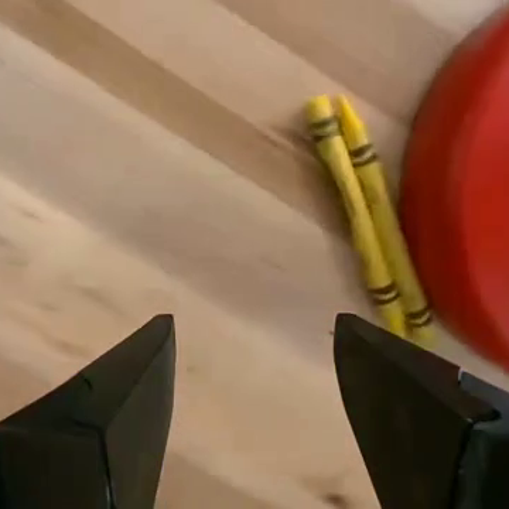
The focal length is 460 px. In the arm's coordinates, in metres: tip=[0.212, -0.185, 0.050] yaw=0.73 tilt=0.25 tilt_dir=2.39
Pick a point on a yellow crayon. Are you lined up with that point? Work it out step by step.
Yellow crayon: pixel (365, 160)
Going straight down, the gripper lands at: (250, 284)
Error right in the picture ≈ 0.039 m
Error up in the picture ≈ 0.045 m
Picture right, in the arm's axes = (cos(yaw), sin(yaw)) = (cos(0.73), sin(0.73)) = (0.745, 0.667)
Picture up, in the arm's axes = (-sin(yaw), cos(yaw)) = (-0.667, 0.745)
Move = error right × picture right + error up × picture up = 0.039 × (0.745, 0.667) + 0.045 × (-0.667, 0.745) = (-0.001, 0.060) m
Target = tip + move = (0.212, -0.185) + (-0.001, 0.060) = (0.211, -0.125) m
Length of the move = √((-0.001)² + 0.060²) = 0.060 m
Lined up (within 0.02 m)? 0.060 ≥ 0.02, so no
